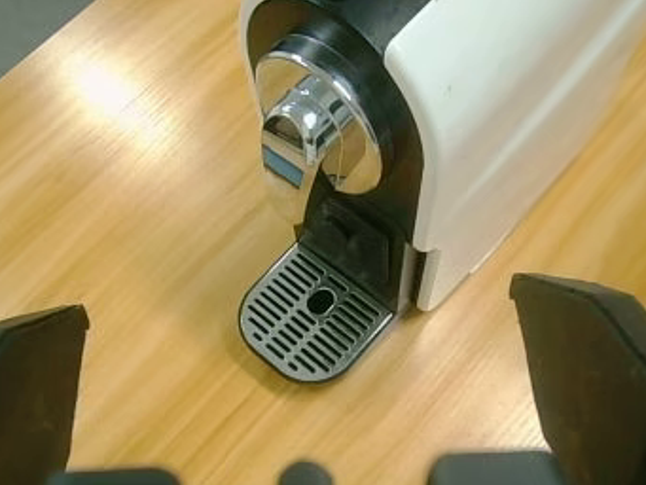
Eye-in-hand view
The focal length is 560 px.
[INFO] the point at (188,334) depth value (centimetres): 38.0
[INFO] the point at (459,12) distance to camera (centimetres): 20.3
[INFO] the point at (135,287) observed depth (centimetres): 40.2
[INFO] more distant: the point at (131,343) or the point at (609,12): point at (131,343)
[INFO] the point at (586,203)/the point at (275,27) closer to camera: point at (275,27)
[INFO] distance the point at (131,343) to the point at (188,334) (centimetres): 4.1
